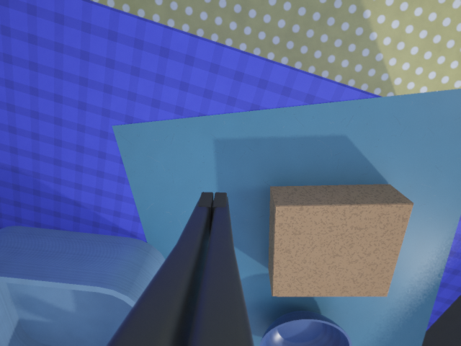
Query: Quick check: fingertips to the box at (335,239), along the approach axis, how far? Roughly is fine. Spell it out.
Result: Six centimetres.
Query: Quick check: fingertips to the bowl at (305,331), along the approach axis, how far? Roughly is fine. Spell it out.
Result: Ten centimetres.
Query: Quick check: fingertips to the bin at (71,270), along the approach axis, how far? Roughly is fine. Spell it out.
Result: Six centimetres.
Query: Quick check: fingertips to the surface at (32,255), along the approach axis, how far? Roughly is fine. Spell it out.
Result: Seven centimetres.
Query: Quick check: fingertips to the surface at (230,117), along the approach axis, how far? Roughly is fine. Spell it out.
Result: Ten centimetres.
Query: Quick check: fingertips to the surface at (397,274), along the approach axis, how far? Roughly is fine. Spell it out.
Result: Ten centimetres.
Query: How far sideways must you move the gripper to be aligned with the box? Roughly is fine. Spell it out.
Result: Right ten centimetres.
